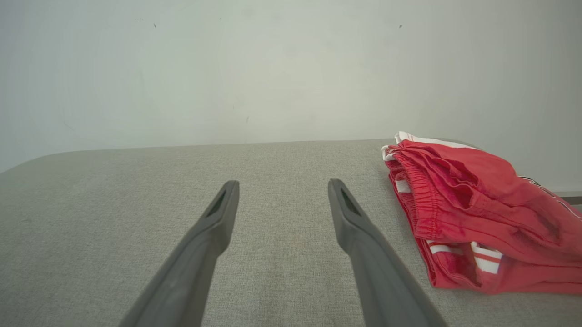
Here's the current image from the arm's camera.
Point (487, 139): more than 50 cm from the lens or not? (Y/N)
Y
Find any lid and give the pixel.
not found
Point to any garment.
(477, 213)
